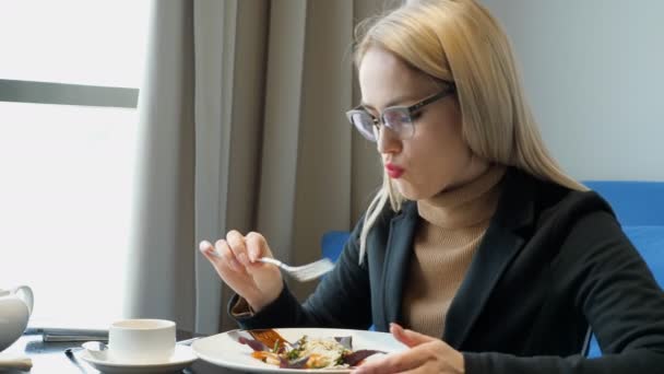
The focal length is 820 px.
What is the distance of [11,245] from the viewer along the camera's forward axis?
94.5 inches

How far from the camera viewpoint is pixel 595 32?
8.48 feet

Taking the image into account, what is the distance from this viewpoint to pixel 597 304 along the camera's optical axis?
3.29 feet

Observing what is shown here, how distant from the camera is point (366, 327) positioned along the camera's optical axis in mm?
1465

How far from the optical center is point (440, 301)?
1.24m

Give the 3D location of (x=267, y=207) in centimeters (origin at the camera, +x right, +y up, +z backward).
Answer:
(-20, -6, -249)

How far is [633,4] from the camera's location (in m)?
2.50

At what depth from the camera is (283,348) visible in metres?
1.07

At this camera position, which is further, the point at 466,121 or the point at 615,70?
the point at 615,70

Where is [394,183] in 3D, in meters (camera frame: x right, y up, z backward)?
(0.10, 0.01, -1.33)

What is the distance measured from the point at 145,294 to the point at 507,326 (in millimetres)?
1359

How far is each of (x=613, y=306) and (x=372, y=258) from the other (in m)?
0.46

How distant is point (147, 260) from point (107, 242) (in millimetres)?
296

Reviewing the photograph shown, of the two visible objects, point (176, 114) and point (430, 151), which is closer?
point (430, 151)

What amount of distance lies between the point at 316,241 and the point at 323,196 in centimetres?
15

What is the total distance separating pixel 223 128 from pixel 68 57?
50cm

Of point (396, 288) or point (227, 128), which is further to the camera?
point (227, 128)

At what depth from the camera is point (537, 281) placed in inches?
44.1

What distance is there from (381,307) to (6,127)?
4.94ft

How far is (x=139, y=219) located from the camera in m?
2.23

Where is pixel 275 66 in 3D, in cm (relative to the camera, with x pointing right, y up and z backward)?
(-17, 37, -248)
